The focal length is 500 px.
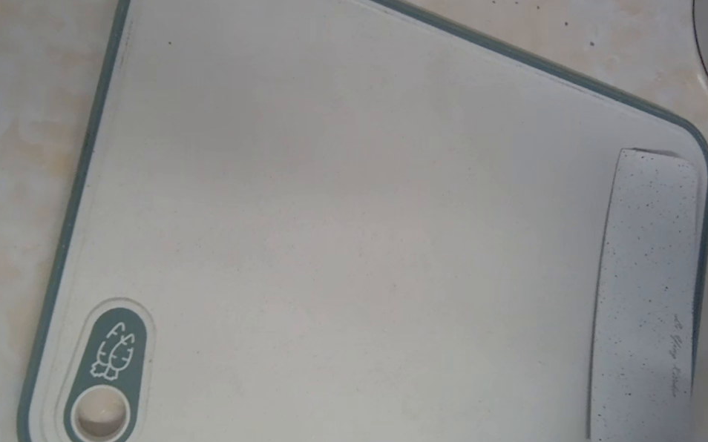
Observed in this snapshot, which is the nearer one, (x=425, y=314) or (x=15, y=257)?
(x=15, y=257)

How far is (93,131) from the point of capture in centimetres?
22.9

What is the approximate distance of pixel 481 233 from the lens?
32.3 cm

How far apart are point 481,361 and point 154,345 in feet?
0.629

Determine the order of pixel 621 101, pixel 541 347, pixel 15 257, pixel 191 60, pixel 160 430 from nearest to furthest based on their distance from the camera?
1. pixel 15 257
2. pixel 160 430
3. pixel 191 60
4. pixel 541 347
5. pixel 621 101

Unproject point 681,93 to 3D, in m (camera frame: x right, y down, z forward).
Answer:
(0.223, -0.084, 0.406)

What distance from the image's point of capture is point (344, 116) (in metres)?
0.290

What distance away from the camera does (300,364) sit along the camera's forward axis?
0.267 m

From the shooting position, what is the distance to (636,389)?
1.199ft

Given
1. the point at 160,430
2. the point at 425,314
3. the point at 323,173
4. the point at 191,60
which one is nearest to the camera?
the point at 160,430

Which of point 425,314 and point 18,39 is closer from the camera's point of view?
point 18,39

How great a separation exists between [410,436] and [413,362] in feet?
0.128

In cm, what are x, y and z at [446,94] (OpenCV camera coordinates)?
(5.2, -7.1, 32.1)

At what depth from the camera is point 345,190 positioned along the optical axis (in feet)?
0.940

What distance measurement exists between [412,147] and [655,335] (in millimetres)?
210

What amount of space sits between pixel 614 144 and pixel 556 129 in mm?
47

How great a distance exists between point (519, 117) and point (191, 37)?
8.18 inches

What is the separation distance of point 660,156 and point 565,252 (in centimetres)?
10.3

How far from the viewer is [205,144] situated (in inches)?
9.99

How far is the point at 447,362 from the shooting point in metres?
0.306

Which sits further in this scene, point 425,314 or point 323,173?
point 425,314

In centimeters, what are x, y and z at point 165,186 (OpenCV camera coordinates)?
(-9.8, -1.6, 24.3)

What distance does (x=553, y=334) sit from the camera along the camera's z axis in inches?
13.40
